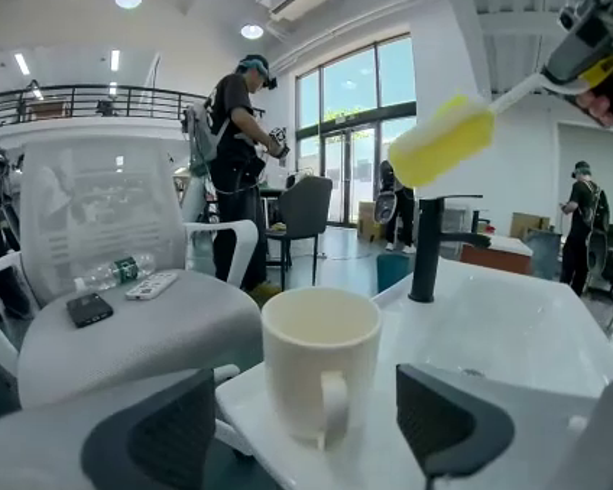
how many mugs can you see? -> there's just one mug.
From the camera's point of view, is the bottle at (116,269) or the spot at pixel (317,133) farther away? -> the spot at pixel (317,133)
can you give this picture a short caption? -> a gripper's view of a pale mug beside a white sink, with people working in a bright, open room.
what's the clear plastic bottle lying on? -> it's lying on the seat of the mesh-backed office chair.
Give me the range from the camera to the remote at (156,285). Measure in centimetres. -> 42.2 cm
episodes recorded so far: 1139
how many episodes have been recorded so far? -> 1139 episodes
